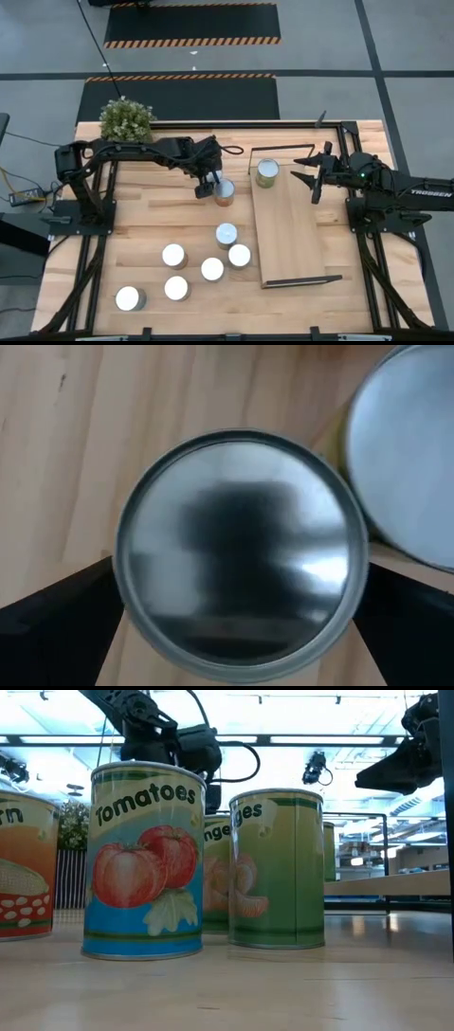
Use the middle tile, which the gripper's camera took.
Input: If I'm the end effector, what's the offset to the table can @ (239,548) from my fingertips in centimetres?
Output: Left 0.4 cm, up 2.2 cm, back 2.7 cm
